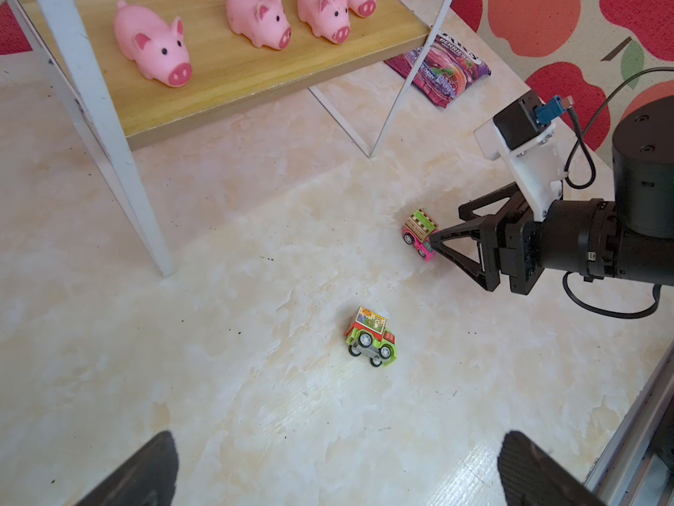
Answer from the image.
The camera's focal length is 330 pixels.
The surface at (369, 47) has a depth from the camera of 28 cm.
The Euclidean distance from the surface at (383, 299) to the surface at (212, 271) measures 18 cm.
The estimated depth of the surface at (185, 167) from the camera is 38 cm.
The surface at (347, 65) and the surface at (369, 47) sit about 3 cm from each other.
